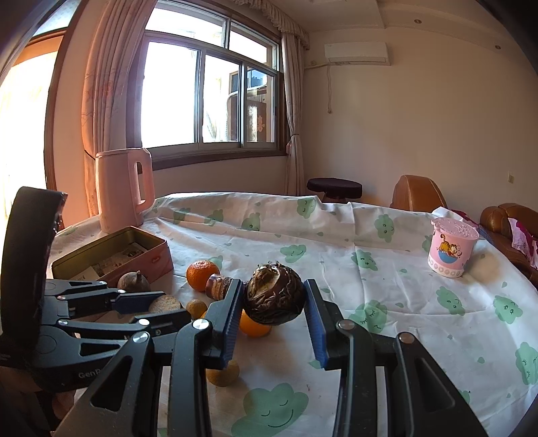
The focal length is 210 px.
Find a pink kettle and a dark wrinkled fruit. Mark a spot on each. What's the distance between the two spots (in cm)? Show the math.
Pink kettle: pixel (122, 208), depth ≈ 43.1 cm
Dark wrinkled fruit: pixel (275, 293), depth ≈ 10.2 cm
Offset across the image ≈ 39.9 cm
Depth offset = 43.1 - 10.2 = 32.9 cm
Straight-line distance = √(offset across the image² + depth offset²) = √(39.9² + 32.9²) = 51.7 cm
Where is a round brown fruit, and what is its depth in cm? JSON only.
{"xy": [221, 378], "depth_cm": 13.0}
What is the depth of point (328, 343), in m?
0.067
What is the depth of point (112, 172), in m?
0.389
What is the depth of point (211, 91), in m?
1.431
